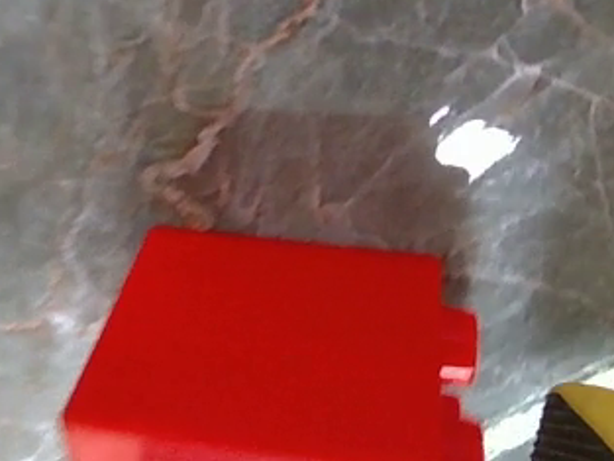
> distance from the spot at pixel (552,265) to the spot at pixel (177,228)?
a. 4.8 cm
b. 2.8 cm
a.
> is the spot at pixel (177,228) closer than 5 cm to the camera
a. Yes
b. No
b.
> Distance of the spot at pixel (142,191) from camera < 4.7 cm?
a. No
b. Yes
a.
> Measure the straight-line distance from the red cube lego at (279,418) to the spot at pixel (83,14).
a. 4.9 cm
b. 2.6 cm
a.
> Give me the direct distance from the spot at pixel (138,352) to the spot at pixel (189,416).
1.0 cm.
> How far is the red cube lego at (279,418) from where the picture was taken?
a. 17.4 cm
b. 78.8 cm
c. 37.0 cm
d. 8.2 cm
d.
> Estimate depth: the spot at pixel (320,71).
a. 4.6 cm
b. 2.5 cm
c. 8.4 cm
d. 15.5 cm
c.
